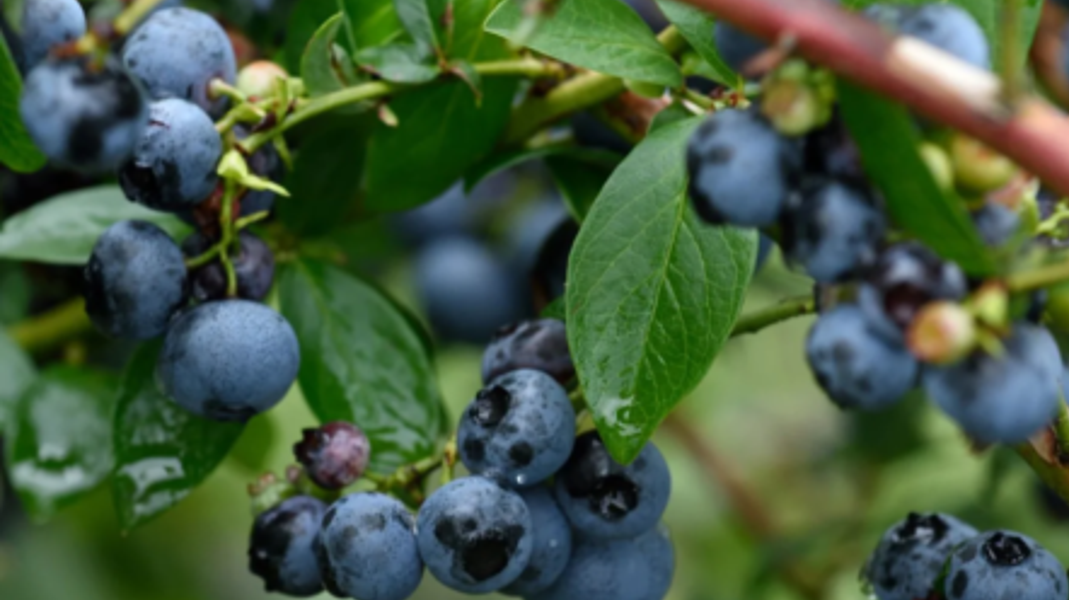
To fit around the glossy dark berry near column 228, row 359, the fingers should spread 0.016 m.
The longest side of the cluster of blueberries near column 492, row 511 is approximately 0.046 m.
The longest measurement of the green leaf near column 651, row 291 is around 0.038 m.
